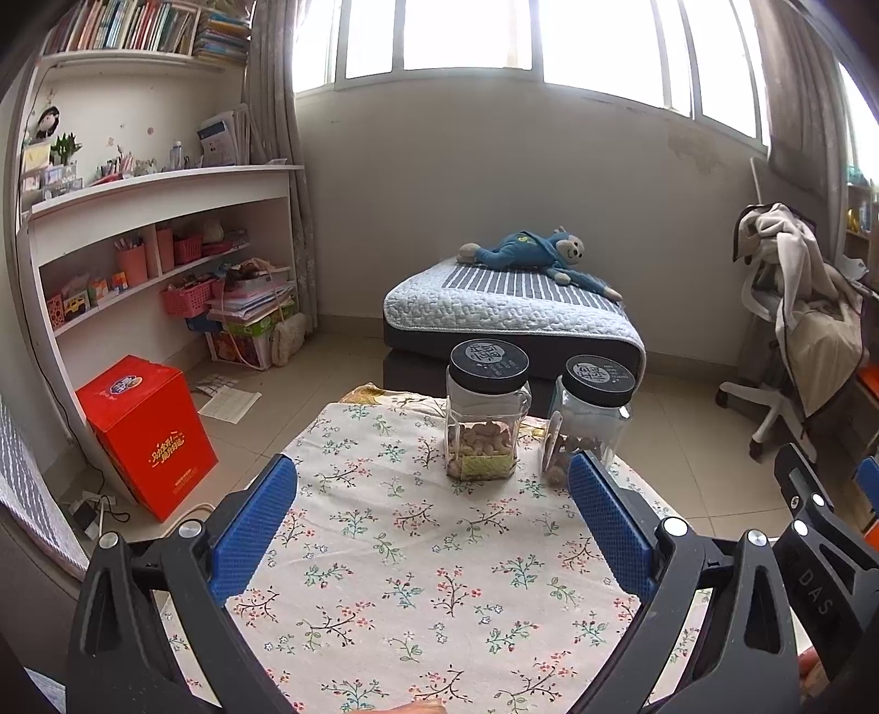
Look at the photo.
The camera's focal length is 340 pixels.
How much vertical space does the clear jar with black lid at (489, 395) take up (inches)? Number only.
6.2
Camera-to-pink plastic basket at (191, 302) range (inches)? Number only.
38.4
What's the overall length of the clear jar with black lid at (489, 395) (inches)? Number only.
7.2
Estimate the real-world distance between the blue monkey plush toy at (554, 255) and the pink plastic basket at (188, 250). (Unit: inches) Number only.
47.3
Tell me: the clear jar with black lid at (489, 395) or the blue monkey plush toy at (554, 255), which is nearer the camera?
clear jar with black lid
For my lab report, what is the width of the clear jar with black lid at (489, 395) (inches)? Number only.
3.7
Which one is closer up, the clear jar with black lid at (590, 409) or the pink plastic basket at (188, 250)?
clear jar with black lid
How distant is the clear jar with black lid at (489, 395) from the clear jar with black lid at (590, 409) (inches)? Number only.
4.7
